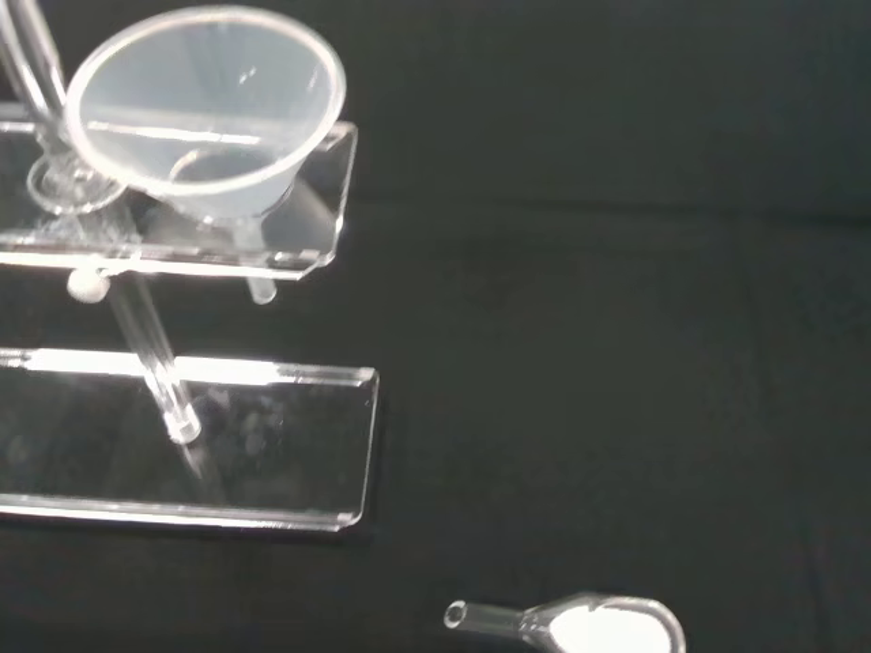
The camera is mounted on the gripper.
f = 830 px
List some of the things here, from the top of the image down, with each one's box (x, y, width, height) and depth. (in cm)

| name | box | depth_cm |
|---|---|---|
| clear glass tube | [0, 0, 69, 155] | 27.0 |
| clear acrylic rack | [0, 0, 378, 532] | 45.1 |
| white plastic funnel | [65, 7, 281, 220] | 31.5 |
| clear glass tube | [108, 273, 93, 172] | 35.7 |

